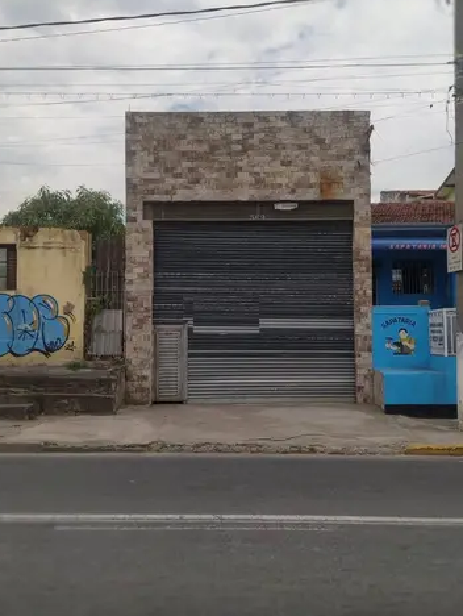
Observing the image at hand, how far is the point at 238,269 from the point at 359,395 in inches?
139

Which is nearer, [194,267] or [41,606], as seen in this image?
[41,606]

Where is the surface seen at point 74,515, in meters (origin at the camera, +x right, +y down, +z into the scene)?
(-1.42, 1.87, 6.46)

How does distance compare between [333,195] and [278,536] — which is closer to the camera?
[278,536]

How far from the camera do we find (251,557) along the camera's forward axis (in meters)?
5.27

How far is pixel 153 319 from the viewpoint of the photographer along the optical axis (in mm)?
14386

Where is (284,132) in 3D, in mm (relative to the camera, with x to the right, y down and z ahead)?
(1079, -3558, 14262)

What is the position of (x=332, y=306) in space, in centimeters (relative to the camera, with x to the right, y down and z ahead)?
(207, -4, 1455)

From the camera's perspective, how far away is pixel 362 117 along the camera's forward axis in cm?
1432

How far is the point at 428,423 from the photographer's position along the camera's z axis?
1229 centimetres

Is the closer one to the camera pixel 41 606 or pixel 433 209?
pixel 41 606

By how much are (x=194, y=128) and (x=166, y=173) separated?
1.06 m

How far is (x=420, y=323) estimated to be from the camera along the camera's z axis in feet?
46.8

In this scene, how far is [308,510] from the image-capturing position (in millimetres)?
6710

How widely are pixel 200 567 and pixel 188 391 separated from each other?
30.7 ft

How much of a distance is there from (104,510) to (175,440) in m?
3.88

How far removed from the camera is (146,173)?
1432 cm

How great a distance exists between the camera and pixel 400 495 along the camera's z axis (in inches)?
291

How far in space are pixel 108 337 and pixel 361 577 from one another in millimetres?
10738

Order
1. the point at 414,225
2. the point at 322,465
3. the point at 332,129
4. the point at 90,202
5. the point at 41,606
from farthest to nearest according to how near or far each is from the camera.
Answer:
the point at 90,202
the point at 414,225
the point at 332,129
the point at 322,465
the point at 41,606

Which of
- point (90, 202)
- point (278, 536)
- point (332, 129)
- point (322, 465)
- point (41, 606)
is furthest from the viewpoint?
point (90, 202)

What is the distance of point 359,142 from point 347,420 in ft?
18.7

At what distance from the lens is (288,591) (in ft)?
15.2
